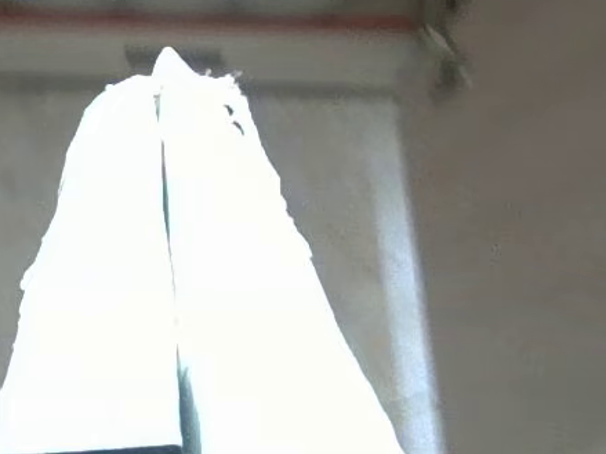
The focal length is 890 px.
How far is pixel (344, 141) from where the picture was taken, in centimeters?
Approx. 75.7 cm

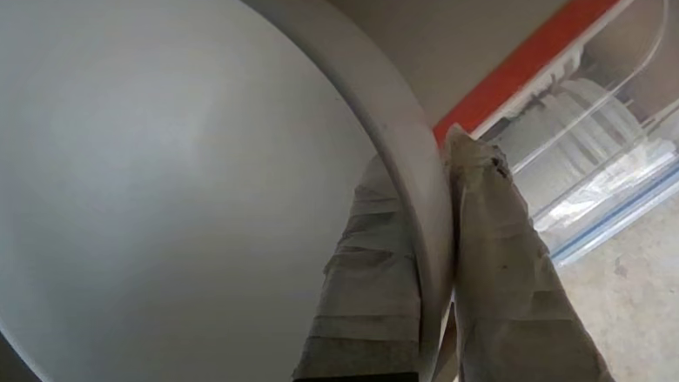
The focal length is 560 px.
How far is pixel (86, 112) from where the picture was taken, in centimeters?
Approx. 15.3 cm

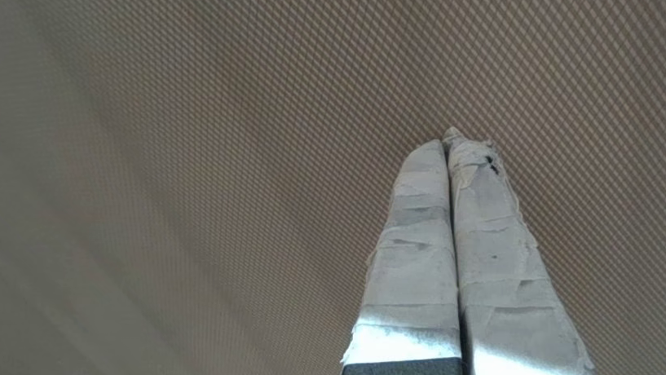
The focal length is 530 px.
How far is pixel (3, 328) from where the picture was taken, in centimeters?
Approx. 27.4 cm

